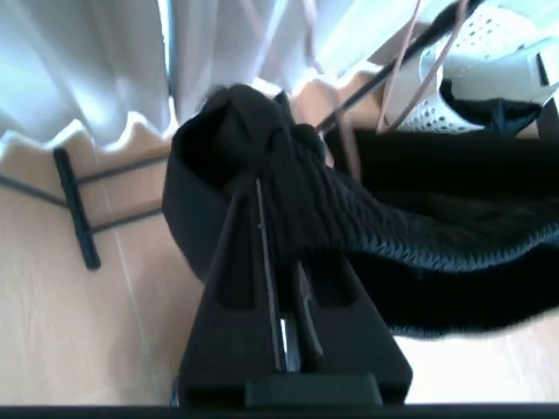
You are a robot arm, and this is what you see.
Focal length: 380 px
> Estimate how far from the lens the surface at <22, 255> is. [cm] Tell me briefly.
The estimated depth of the surface at <22, 255> from the camera is 110.5 cm.
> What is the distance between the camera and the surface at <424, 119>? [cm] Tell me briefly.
The distance between the lens and the surface at <424, 119> is 126.4 cm.
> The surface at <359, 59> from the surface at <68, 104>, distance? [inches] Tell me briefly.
Between the surface at <359, 59> and the surface at <68, 104>, the distance is 34.2 in.
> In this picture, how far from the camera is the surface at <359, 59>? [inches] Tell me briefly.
Along the camera's viewing axis, the surface at <359, 59> is 48.4 in out.
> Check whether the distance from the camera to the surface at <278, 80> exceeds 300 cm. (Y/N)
N
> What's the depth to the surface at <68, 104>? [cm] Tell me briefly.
From the lens, the surface at <68, 104> is about 93.2 cm away.
